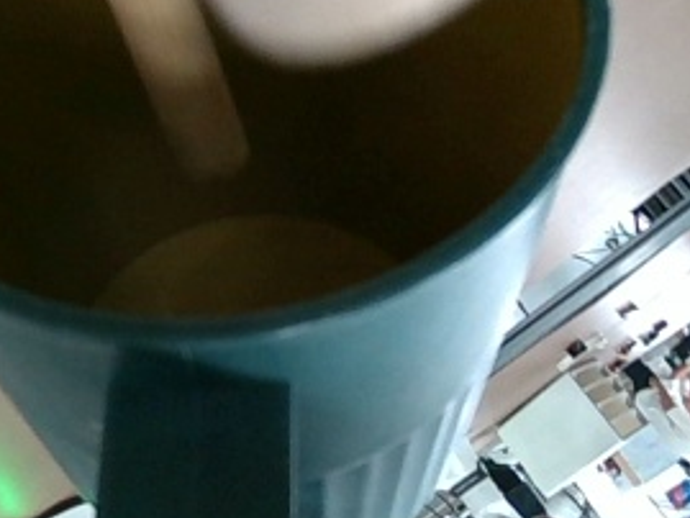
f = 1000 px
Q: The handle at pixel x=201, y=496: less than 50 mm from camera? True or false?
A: false
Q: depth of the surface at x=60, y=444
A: approximately 119 mm
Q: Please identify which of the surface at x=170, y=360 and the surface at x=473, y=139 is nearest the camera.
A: the surface at x=170, y=360
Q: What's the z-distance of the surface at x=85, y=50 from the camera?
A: approximately 148 mm
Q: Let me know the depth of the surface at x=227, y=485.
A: approximately 94 mm
